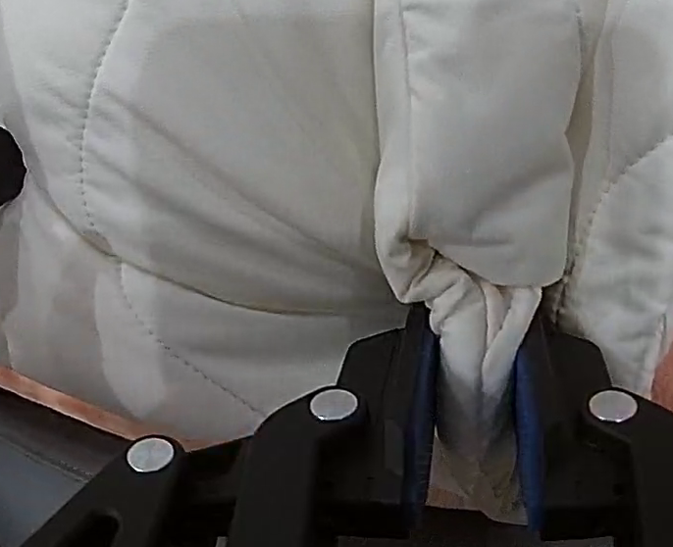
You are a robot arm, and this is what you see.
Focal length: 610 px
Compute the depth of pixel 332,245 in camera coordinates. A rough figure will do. 11 centimetres
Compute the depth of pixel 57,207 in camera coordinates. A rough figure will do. 13 centimetres
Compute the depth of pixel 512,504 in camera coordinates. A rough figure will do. 10 centimetres
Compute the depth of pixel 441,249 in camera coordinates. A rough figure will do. 9 centimetres
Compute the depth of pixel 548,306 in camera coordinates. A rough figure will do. 10 centimetres
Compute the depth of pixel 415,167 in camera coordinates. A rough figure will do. 9 centimetres
